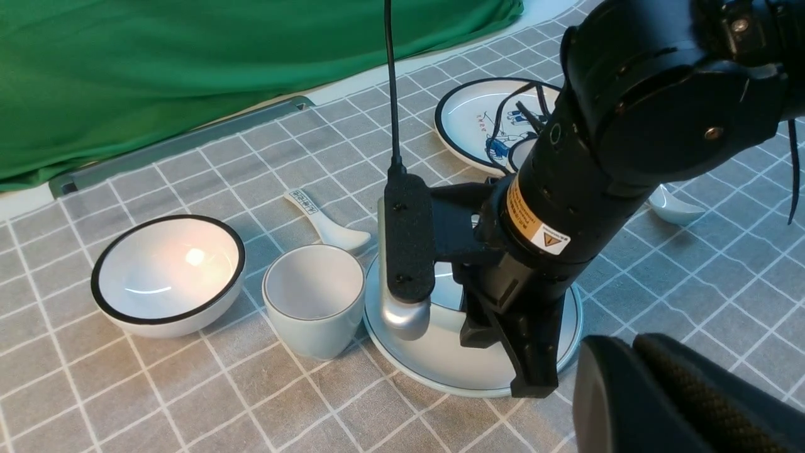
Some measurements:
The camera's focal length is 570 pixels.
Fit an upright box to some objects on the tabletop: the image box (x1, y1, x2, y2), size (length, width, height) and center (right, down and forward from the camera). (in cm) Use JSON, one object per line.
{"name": "white bowl with black rim", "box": [91, 215, 245, 338], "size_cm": [11.2, 11.0, 5.2], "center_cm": [-18.0, 5.0, 45.9]}

